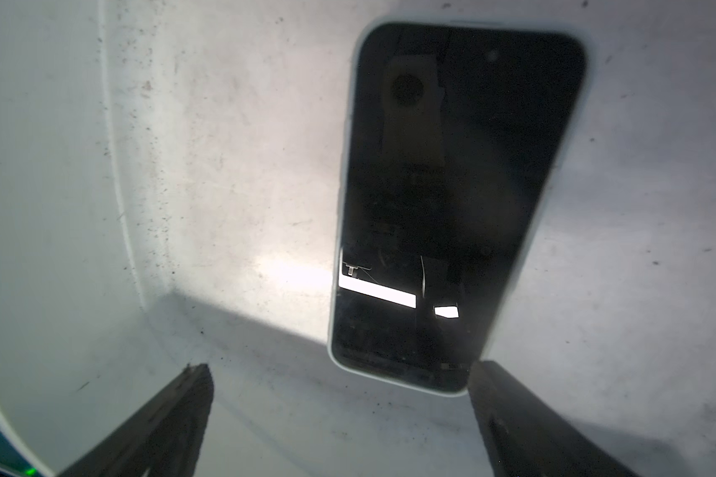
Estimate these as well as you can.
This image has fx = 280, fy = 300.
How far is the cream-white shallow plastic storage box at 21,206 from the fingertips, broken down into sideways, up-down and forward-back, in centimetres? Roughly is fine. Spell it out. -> Left by thirteen centimetres, then up by five centimetres, then forward by four centimetres.
